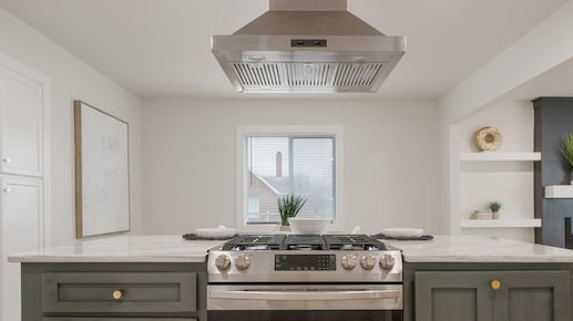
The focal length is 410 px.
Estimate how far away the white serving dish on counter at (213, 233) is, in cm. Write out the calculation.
Opposite edges: (194, 232), (237, 232)
Physical size ≈ 24.0 cm
Apparent size = 237 - 194 = 43 px
Depth = focal length * physical size / apparent size = 410 * 24.0 / 43 = 228.8 cm
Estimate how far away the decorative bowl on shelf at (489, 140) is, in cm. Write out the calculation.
Opposite edges: (473, 138), (502, 138)
Physical size ≈ 34.7 cm
Apparent size = 502 - 473 = 29 px
Depth = focal length * physical size / apparent size = 410 * 34.7 / 29 = 490.6 cm
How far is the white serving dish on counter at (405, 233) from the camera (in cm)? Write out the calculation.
Opposite edges: (380, 232), (424, 233)
Physical size ≈ 23.7 cm
Apparent size = sqrt((424 - 380)^2 + (233 - 232)^2) = 44 px
Depth = focal length * physical size / apparent size = 410 * 23.7 / 44 = 220.8 cm
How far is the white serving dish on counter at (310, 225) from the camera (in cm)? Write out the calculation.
Opposite edges: (289, 225), (330, 226)
Physical size ≈ 22.1 cm
Apparent size = sqrt((330 - 289)^2 + (226 - 225)^2) = 41 px
Depth = focal length * physical size / apparent size = 410 * 22.1 / 41 = 221.0 cm
